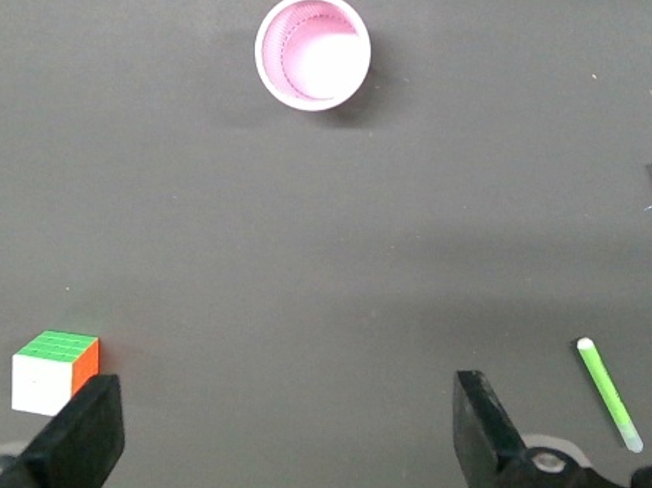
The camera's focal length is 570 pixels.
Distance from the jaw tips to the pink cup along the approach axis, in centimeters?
about 37.0 centimetres
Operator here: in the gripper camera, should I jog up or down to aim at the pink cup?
up
